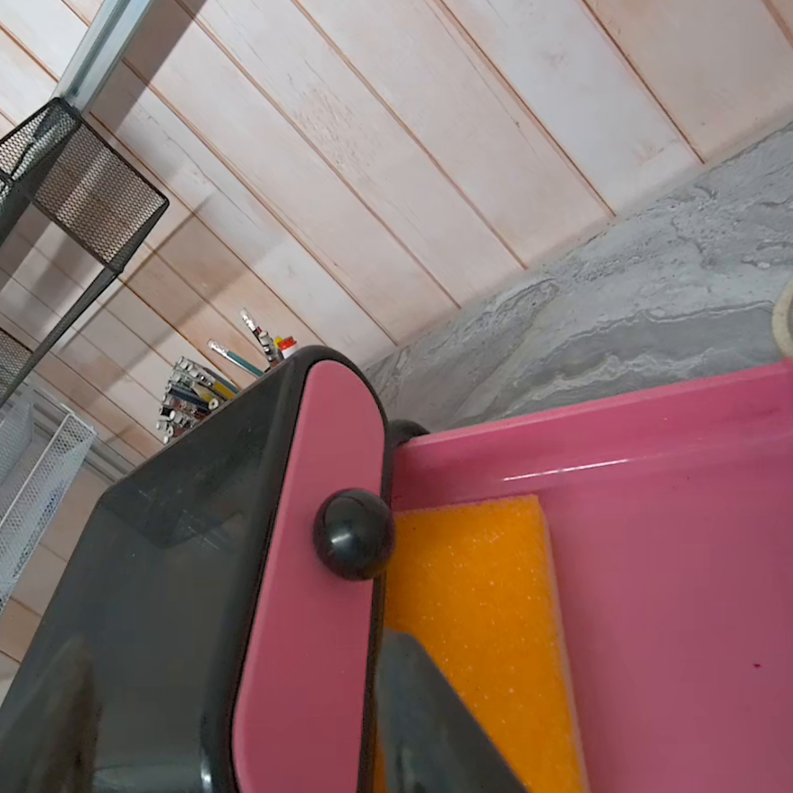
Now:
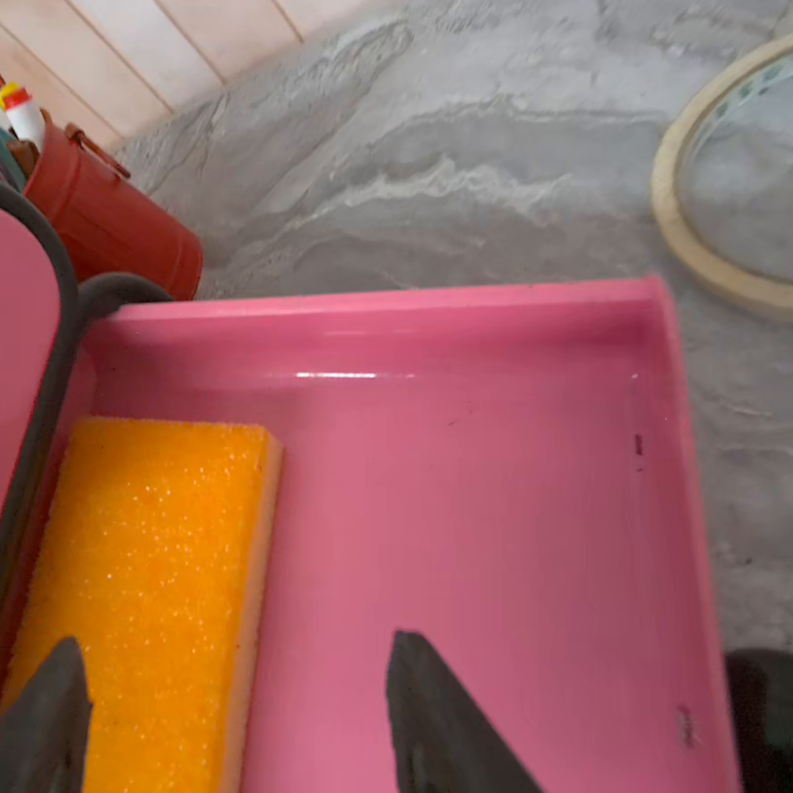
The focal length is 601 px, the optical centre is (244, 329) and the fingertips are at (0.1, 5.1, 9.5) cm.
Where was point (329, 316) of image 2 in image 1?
[562, 421]
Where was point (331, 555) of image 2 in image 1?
[609, 580]
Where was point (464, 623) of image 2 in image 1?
[729, 603]
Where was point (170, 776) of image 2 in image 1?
[534, 712]
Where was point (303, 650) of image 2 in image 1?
[606, 644]
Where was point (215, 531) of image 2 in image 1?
[518, 559]
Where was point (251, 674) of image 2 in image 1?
[568, 658]
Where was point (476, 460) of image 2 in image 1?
[703, 502]
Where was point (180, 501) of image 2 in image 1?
[486, 547]
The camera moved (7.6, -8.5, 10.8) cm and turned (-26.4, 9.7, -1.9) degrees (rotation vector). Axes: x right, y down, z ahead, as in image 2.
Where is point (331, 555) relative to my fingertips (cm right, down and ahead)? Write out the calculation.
Match in image 1: (609, 580)
Lens distortion: small
Without the rotation = (609, 580) rotated by (26.4, -9.7, 1.9) degrees = (457, 290)
Parallax in y = 290 − 555 = -265 px
Pixels from centre = 290 − 329 = -39 px
Depth = (focal length × move down − pixels from centre × move ahead) / parallax = (601 × (-8.5) − (-39) × 10.8) / (-265) = (-5108.5 − (-421.2)) / (-265) = -4687.3 / (-265) = 17.7 cm
Right of the camera ≈ 2.6 cm
Down from the camera ≈ 6.2 cm
From the fingertips = (right, down, depth) − fingertips = (2.6, 6.2, 17.7) − (0.1, 5.1, 9.5) = (2.5, 1.1, 8.2) cm
Between the fingers? no
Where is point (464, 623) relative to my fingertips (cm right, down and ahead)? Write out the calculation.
Match in image 1: (729, 603)
Lens distortion: small
Without the rotation = (729, 603) rotated by (26.4, -9.7, 1.9) degrees = (544, 308)
Parallax in y = 308 − 623 = -315 px
Pixels from centre = 308 − 329 = -21 px
Depth = (focal length × move down − pixels from centre × move ahead) / parallax = (601 × (-8.5) − (-21) × 10.8) / (-315) = (-5108.5 − (-226.8)) / (-315) = -4881.7 / (-315) = 15.5 cm
Right of the camera ≈ 5.7 cm
Down from the camera ≈ 7.1 cm
From the fingertips = (right, down, depth) − fingertips = (5.7, 7.1, 15.5) − (0.1, 5.1, 9.5) = (5.6, 2.0, 6.0) cm
Between the fingers? no
